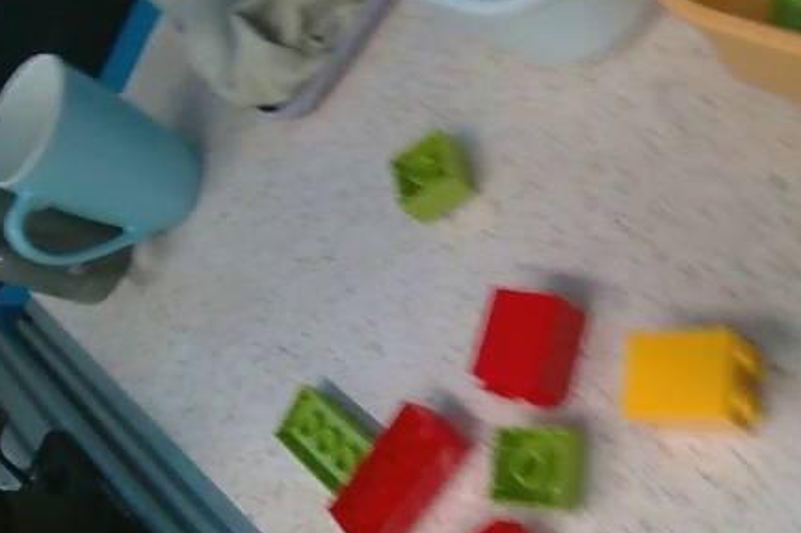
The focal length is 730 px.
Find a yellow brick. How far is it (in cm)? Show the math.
Pixel: (695, 377)
Edge pixels: (625, 372), (761, 378)
Size in pixels = √((761 − 625)² + (378 − 372)²) = 136 px
Real size ≈ 4.7 cm
Depth = focal length × real size ÷ size in pixels = 730 × 4.7 ÷ 136 = 25.2 cm
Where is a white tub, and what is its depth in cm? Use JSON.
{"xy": [593, 2], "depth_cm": 28.9}
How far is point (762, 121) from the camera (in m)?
0.287
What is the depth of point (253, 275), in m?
0.436
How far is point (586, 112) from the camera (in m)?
0.333
